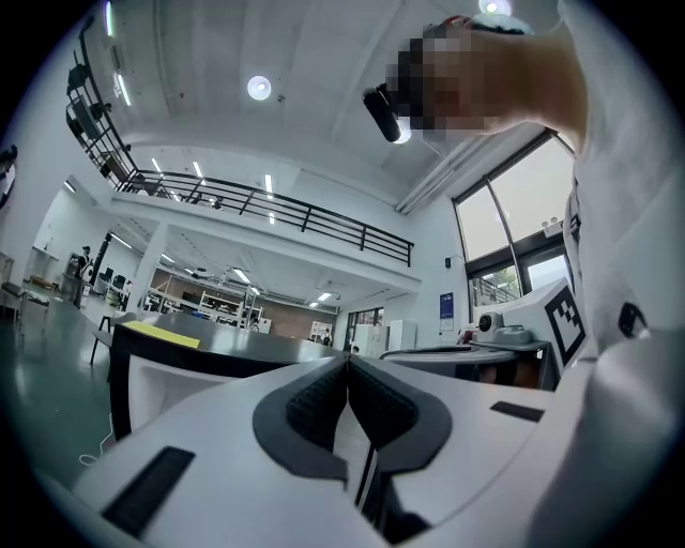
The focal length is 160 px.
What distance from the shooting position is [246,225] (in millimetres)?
2346

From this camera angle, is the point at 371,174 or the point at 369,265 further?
the point at 371,174

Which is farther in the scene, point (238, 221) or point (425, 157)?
point (425, 157)

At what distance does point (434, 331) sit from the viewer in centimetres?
265.3

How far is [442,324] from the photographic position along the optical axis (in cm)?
253.4

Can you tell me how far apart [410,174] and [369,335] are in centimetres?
405.3

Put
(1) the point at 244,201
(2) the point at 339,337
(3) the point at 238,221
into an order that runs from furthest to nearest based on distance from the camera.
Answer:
(2) the point at 339,337, (1) the point at 244,201, (3) the point at 238,221

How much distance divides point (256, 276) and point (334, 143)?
3906mm

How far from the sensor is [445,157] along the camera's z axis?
2540 millimetres

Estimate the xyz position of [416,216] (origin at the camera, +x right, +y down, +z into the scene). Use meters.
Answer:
(1.840, -1.566, 3.869)

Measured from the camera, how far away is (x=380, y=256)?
3404 mm

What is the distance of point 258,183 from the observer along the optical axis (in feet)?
11.838

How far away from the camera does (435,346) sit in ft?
8.285

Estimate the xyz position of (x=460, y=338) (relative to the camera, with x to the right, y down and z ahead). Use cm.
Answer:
(165.0, 89.0, 196.5)

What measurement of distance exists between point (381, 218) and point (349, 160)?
1604mm

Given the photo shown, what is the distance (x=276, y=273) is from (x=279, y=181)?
2336 mm

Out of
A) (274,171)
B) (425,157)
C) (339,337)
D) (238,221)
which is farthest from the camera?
(339,337)

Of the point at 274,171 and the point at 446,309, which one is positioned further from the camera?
the point at 274,171

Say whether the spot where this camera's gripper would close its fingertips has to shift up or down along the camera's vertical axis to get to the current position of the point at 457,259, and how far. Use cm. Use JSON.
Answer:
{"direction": "up", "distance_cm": 37.2}

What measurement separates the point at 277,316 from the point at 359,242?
4.102 meters

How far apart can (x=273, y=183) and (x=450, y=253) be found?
4.394 meters

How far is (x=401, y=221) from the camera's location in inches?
155.00

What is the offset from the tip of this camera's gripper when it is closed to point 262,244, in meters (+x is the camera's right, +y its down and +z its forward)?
(-1.373, -0.587, 2.355)

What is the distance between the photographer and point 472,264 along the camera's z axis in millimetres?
2495

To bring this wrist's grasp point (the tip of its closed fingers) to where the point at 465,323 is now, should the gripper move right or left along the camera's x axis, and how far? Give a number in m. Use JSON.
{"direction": "right", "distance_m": 1.916}

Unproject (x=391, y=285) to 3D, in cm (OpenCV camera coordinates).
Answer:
(92.4, 17.0, 323.3)

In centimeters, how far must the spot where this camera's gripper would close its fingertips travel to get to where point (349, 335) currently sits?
560.6
